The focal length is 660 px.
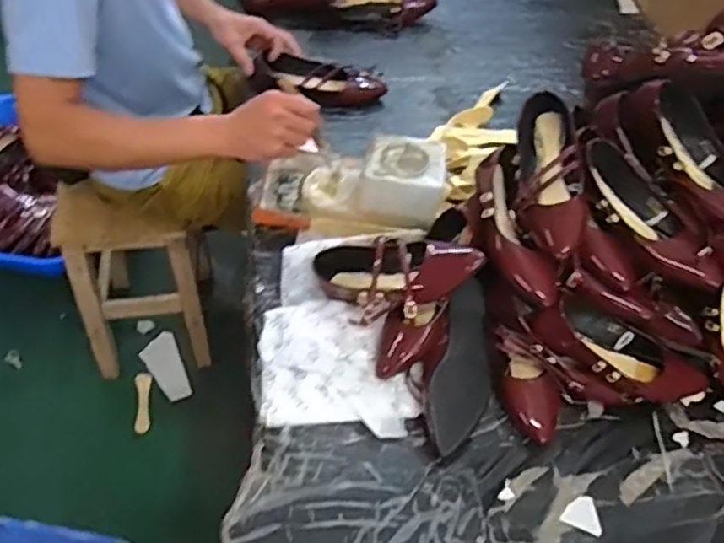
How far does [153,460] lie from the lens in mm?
1522

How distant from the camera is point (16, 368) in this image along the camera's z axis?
1594 millimetres

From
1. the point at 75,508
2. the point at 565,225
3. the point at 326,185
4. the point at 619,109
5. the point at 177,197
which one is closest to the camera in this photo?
the point at 565,225

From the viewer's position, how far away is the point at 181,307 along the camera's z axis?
4.706 ft

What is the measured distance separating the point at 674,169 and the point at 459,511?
50.0 centimetres

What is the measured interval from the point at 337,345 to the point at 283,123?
0.967ft

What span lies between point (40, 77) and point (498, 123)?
736mm

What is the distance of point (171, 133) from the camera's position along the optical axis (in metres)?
0.884

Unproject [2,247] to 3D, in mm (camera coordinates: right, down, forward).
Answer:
(-894, -60, 1645)

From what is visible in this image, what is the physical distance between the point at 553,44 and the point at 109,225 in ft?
3.115

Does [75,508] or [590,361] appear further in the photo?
[75,508]

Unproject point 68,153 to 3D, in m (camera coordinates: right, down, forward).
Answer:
(-0.387, -0.155, 0.874)

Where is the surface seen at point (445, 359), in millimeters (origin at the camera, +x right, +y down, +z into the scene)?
(104, 110, 822)

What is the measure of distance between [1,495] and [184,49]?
115.3cm

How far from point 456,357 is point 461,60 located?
703 millimetres

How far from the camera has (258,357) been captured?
33.24 inches

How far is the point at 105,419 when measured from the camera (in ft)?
5.091

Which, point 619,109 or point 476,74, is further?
point 476,74

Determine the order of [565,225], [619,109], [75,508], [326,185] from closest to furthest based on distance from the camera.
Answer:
[565,225] < [619,109] < [326,185] < [75,508]

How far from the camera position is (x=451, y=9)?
140.1cm

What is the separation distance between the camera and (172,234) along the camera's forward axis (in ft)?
4.080

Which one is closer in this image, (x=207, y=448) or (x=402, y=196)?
(x=402, y=196)

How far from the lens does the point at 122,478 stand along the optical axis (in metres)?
1.511
